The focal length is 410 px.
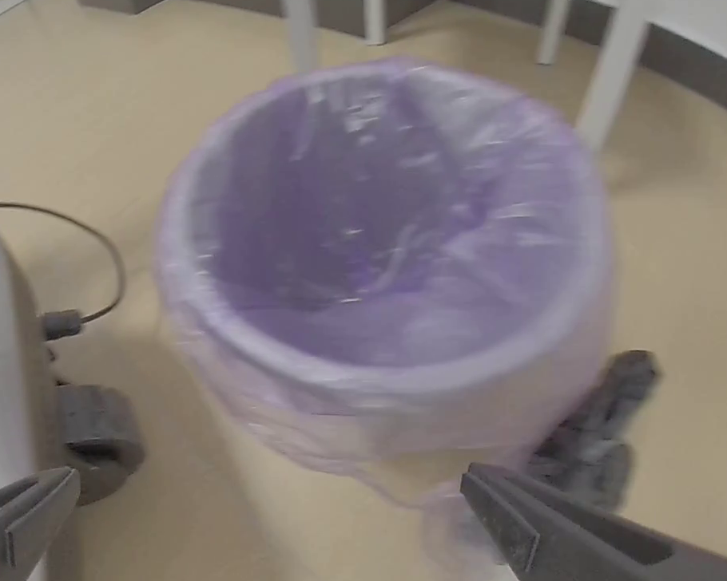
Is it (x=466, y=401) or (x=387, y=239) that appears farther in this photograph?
(x=387, y=239)

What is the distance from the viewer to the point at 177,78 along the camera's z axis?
2.379 feet

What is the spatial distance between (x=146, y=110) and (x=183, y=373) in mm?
556

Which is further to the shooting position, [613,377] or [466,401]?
[613,377]

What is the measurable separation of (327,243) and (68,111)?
795 millimetres

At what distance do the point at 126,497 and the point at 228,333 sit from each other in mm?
296

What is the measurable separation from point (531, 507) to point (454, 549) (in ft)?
0.99

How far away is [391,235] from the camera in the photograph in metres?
0.32

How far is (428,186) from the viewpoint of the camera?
0.29m

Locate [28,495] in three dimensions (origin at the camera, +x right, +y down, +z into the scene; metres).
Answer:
(-0.063, 0.042, 0.059)

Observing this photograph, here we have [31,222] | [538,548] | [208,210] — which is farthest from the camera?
[31,222]

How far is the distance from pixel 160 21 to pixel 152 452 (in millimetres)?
1120

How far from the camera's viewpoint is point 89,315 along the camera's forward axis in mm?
430

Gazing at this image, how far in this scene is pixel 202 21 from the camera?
2.891 ft

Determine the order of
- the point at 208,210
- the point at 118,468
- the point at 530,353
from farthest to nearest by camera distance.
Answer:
the point at 118,468
the point at 208,210
the point at 530,353

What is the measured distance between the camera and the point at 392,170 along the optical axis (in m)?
0.29

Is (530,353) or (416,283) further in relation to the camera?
(416,283)

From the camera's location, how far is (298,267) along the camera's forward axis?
30.8cm

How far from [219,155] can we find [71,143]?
645 mm

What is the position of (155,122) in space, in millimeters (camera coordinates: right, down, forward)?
(-363, -305, 641)

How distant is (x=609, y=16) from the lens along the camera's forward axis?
2.236 feet

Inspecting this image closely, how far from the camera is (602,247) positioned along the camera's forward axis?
0.599ft

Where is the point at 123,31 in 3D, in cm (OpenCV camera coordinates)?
(-65.2, -75.1, 91.4)
